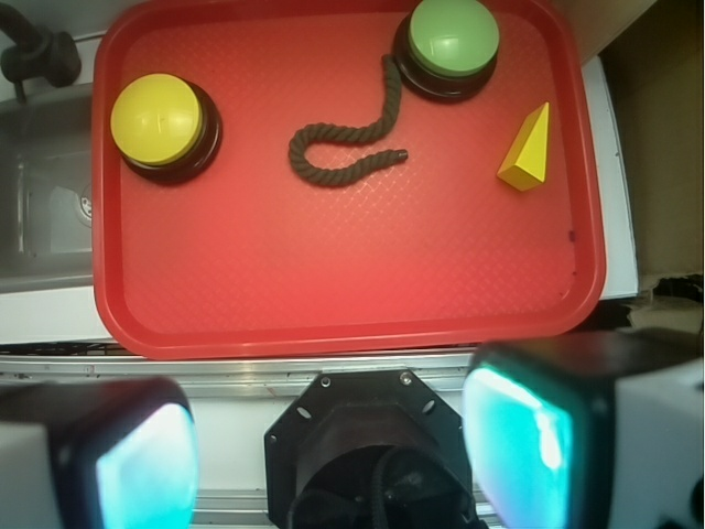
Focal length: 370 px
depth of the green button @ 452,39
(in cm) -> The green button @ 452,39 sits about 27 cm away.
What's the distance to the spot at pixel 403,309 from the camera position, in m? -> It's roughly 0.29 m from the lens.
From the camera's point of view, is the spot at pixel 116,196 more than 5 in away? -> yep
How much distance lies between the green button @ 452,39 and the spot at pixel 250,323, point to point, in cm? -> About 27 cm.
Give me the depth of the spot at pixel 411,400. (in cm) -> 27 cm from the camera.
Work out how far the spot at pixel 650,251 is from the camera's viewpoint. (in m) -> The camera is 0.29 m from the spot at pixel 650,251.
